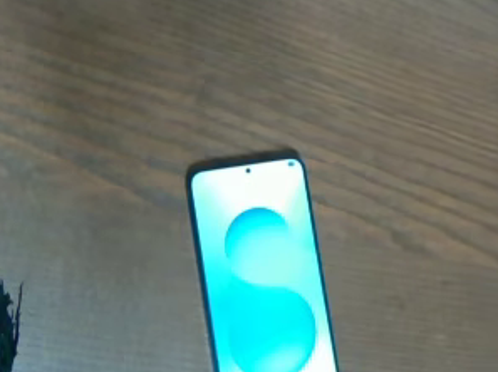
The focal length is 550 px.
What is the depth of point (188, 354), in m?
0.308
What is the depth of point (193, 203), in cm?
31.6
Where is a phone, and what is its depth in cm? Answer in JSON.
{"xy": [249, 191], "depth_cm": 32.6}
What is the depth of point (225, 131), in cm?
33.7
